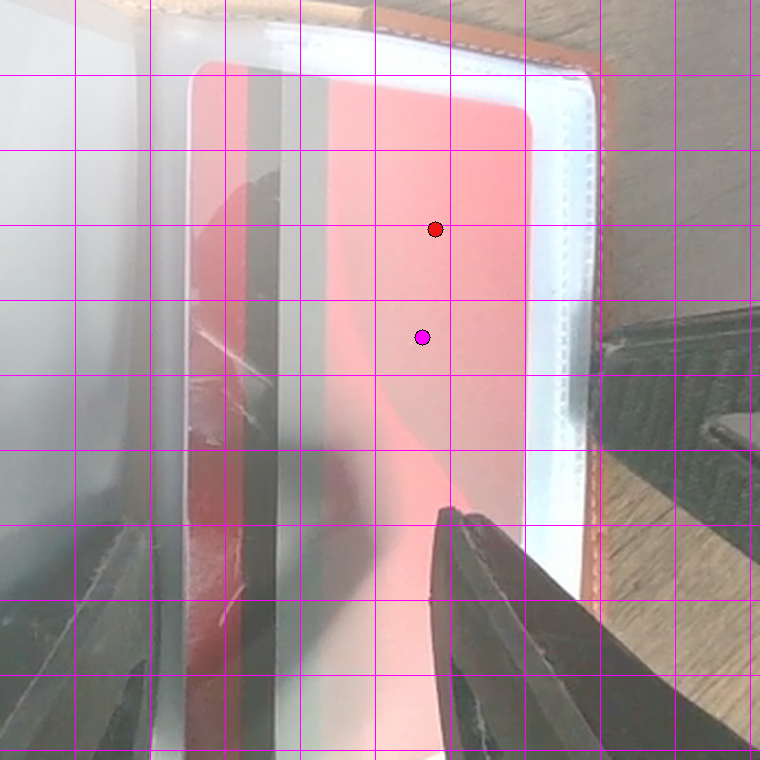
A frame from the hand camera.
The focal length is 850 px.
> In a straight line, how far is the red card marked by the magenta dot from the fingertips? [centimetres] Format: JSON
{"result_cm": 3.2}
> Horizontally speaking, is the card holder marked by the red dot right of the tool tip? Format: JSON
{"result": true}
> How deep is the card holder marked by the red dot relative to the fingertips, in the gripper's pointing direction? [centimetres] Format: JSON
{"result_cm": 2.7}
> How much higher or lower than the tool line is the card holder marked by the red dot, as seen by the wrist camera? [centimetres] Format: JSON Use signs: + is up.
{"up_cm": 2.9}
